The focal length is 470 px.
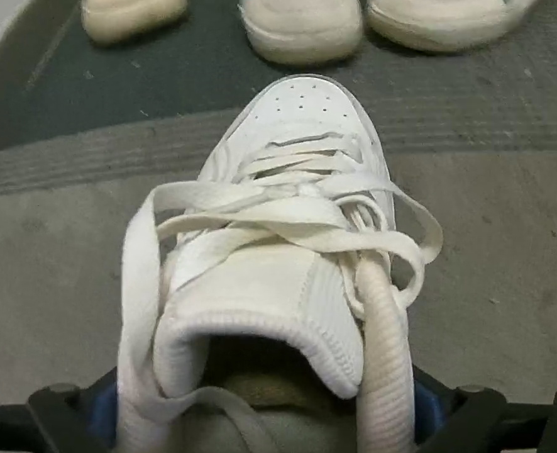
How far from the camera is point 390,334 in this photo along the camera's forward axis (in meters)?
0.10

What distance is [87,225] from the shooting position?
30.6 cm

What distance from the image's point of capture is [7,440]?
7.2 cm

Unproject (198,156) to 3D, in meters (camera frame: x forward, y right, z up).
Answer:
(0.322, -0.056, 0.049)

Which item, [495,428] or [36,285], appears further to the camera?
[36,285]

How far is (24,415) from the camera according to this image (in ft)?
0.25

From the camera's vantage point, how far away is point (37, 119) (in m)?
0.40

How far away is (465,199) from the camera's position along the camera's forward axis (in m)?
0.26

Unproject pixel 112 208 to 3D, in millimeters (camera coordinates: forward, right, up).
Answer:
(310, -114, 13)

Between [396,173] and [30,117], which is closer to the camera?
[396,173]

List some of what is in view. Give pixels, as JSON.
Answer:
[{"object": "white laced sneaker", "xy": [300, 159]}]

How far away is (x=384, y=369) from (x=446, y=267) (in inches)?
6.05

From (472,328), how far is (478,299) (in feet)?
0.05

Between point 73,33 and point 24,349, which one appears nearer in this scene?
point 24,349

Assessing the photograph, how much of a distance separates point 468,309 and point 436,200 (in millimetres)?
72

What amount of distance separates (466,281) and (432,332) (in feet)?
0.11

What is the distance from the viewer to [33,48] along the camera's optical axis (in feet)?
1.50

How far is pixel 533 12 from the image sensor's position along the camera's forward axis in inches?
14.39
